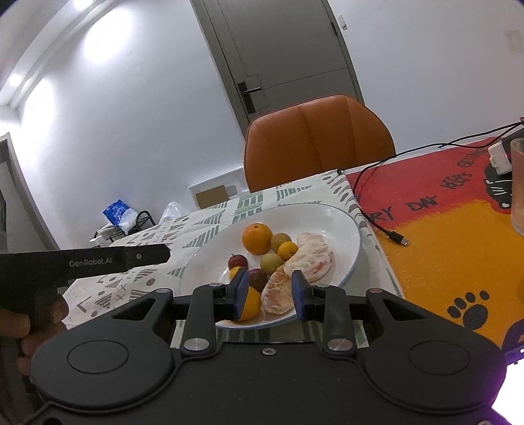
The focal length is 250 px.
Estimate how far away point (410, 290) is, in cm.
19.3
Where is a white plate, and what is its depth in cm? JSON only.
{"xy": [208, 264], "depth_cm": 30.5}
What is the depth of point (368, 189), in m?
0.400
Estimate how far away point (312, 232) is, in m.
0.305
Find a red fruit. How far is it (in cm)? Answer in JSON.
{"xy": [237, 260], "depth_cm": 29.0}
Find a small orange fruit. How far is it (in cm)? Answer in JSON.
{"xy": [257, 235], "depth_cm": 31.0}
